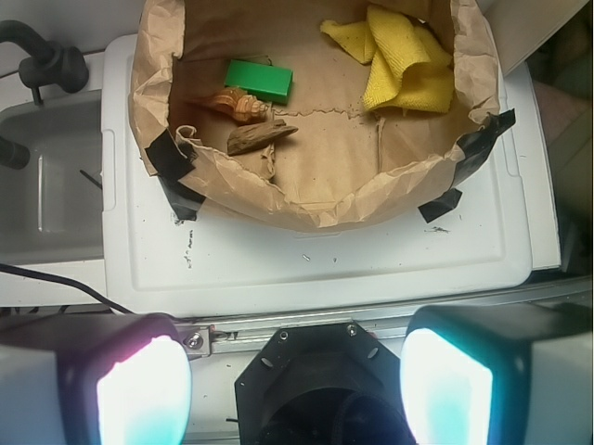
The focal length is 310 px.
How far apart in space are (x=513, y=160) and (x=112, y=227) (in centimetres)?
41.0

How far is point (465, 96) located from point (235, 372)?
0.291 meters

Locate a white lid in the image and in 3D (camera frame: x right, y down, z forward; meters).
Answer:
(325, 260), at (0.041, 0.032, 0.291)

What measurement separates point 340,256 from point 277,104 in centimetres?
16.4

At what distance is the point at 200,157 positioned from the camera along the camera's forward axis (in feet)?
0.566

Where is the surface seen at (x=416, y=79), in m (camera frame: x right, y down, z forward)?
(0.124, -0.137, 0.275)

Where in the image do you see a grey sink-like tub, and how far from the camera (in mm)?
[46,185], 392 mm

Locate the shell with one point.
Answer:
(237, 103)

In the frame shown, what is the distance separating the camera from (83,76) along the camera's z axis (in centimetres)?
32.6

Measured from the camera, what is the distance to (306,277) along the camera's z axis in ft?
0.952

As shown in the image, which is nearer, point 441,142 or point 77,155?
point 441,142

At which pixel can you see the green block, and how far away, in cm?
[258,81], 29.1 cm

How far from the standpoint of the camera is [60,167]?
394mm

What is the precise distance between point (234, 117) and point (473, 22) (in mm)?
204

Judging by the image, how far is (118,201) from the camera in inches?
11.86

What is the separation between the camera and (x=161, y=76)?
0.187m

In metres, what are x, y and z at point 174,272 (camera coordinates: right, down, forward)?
(-0.105, 0.043, 0.294)

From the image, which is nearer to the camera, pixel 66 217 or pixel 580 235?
pixel 580 235

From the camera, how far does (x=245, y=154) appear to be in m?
0.297

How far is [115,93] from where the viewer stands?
312mm

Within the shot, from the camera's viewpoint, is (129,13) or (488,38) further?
(129,13)
